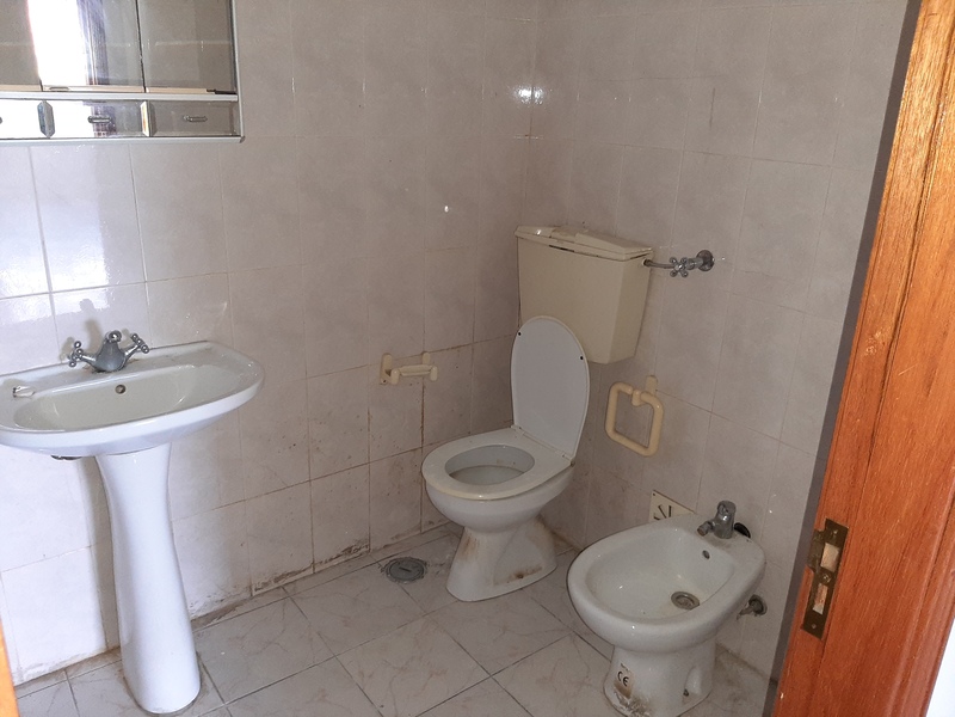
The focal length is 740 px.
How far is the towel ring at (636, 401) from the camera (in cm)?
217.3
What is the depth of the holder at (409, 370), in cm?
232.4
